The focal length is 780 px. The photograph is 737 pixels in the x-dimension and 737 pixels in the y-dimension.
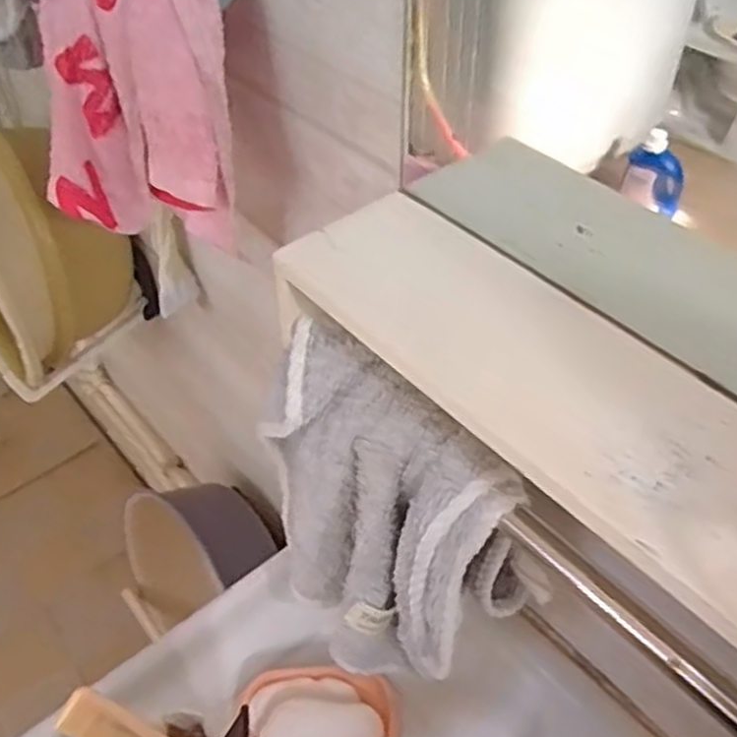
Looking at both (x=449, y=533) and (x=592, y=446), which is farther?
(x=449, y=533)

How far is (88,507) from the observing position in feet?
5.511

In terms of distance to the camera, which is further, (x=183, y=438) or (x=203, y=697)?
(x=183, y=438)

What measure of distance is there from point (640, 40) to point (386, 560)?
2.198m

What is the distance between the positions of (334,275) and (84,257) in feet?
1.801

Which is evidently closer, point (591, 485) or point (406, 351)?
point (591, 485)

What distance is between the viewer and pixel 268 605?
657 millimetres

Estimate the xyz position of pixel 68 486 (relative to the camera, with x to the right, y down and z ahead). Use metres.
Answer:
(-0.675, 0.265, 1.754)

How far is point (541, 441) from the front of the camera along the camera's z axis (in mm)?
338

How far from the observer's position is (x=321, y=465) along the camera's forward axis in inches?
18.53

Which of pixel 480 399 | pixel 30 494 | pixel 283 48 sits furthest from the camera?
pixel 30 494

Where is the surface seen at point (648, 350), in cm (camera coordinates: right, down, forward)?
(13.3, -0.9, 37.3)

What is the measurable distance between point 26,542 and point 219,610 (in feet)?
3.647

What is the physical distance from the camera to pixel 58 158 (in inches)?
21.56

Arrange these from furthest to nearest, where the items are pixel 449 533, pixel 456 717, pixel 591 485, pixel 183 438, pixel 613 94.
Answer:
pixel 613 94 > pixel 183 438 > pixel 456 717 > pixel 449 533 > pixel 591 485

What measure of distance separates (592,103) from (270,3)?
2023mm

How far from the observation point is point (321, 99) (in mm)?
501

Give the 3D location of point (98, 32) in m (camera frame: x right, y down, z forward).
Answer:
(-0.175, -0.217, 0.498)

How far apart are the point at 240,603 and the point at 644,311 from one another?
0.420 meters

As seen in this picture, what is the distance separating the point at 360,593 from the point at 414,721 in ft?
0.619

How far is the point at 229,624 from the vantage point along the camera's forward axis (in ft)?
2.109

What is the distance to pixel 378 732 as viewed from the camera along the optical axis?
60.4cm

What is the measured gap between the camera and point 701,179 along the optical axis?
2.579 m
